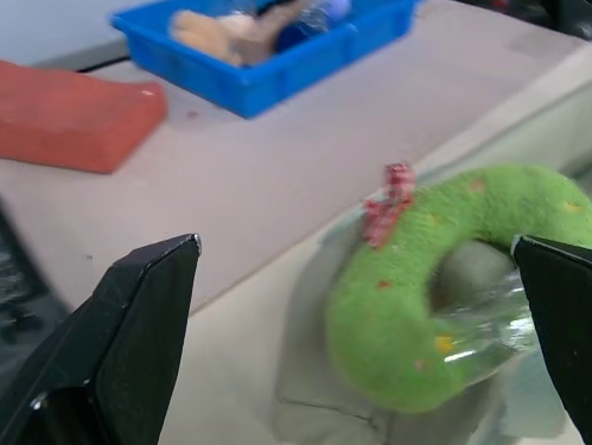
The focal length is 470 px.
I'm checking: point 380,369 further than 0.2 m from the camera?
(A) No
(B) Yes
A
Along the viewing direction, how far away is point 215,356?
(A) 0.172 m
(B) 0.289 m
B
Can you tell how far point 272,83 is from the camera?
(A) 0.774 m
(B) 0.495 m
B
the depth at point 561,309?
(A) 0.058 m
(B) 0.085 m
B
